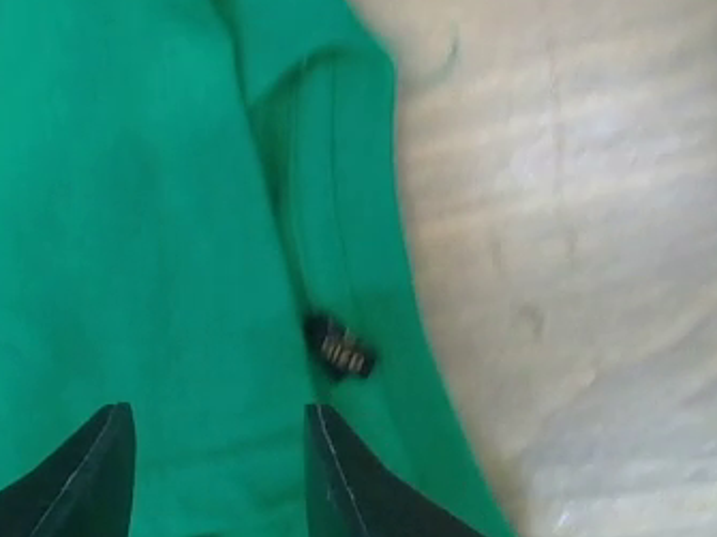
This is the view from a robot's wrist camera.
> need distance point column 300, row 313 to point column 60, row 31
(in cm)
About 9.0 centimetres
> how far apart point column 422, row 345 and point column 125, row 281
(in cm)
About 7.5 centimetres
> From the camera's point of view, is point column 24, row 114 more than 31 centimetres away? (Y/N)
N
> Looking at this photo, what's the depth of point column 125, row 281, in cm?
About 20.6 centimetres
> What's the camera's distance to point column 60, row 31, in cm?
About 20.0 centimetres
